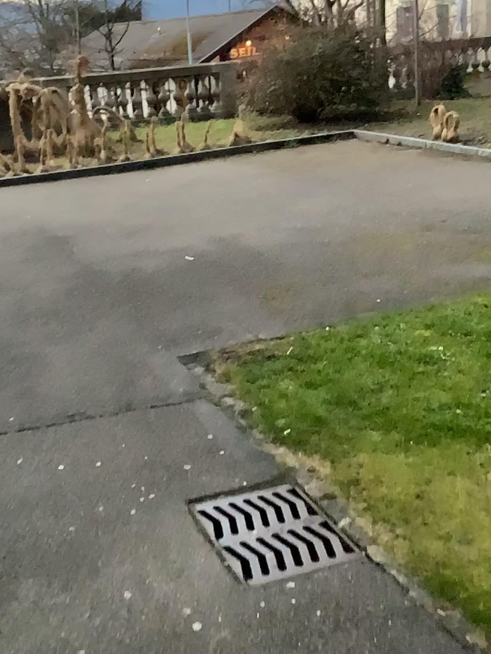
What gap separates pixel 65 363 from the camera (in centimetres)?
440

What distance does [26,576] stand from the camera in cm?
269

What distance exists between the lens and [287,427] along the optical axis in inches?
142

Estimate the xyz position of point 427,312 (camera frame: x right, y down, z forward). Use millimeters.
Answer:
(934, -77, 4736)

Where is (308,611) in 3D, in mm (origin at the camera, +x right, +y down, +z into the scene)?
(165, 755, 2489)

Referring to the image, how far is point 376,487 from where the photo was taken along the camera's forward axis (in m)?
3.08

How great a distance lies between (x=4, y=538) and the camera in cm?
289

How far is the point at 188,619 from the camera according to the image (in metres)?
2.48

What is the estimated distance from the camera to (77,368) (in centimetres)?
434

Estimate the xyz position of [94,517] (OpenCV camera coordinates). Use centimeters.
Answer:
(-50, 63, 301)

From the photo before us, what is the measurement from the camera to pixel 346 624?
2.43 metres

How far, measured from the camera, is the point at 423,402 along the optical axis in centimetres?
367
